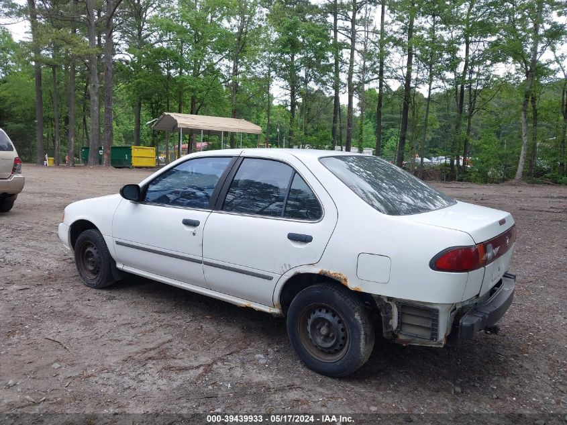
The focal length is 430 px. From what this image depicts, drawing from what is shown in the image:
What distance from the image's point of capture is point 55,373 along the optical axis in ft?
9.98

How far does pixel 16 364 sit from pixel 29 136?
171ft

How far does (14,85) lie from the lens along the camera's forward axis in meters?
39.1

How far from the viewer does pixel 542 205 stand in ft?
40.7

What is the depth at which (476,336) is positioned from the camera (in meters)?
3.82

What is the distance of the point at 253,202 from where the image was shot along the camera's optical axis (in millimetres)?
3543

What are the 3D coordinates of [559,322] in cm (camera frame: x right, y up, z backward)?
(264, -105, -412)

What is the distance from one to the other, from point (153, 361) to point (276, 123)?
47585 mm

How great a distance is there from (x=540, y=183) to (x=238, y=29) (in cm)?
2307

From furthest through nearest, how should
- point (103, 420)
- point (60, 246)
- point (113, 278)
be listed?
point (60, 246)
point (113, 278)
point (103, 420)

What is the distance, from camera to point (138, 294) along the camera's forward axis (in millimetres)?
4688

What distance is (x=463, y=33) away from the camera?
2205 centimetres

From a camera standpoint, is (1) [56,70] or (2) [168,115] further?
(1) [56,70]

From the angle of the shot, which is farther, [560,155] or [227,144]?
[227,144]

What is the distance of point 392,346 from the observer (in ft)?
11.7

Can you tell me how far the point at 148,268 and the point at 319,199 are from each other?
6.60 ft

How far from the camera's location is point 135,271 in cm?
437

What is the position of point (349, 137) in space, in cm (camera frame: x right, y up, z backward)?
(475, 538, -3089)

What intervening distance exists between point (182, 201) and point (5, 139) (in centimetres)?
683

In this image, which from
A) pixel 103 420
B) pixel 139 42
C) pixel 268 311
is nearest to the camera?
pixel 103 420

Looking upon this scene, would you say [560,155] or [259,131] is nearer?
[560,155]

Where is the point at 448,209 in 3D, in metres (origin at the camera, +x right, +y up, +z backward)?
(1.29, 0.02, -3.39)

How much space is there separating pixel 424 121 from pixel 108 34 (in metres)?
20.1
